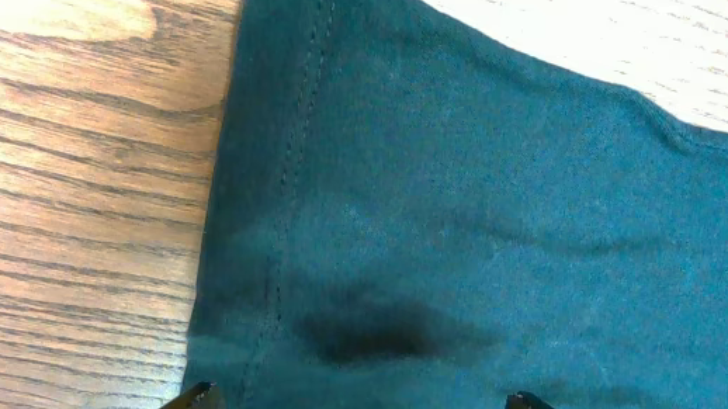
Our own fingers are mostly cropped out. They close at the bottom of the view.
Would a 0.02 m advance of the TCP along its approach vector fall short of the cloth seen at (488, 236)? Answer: yes
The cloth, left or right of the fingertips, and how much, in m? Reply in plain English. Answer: Roughly 0.037 m right.
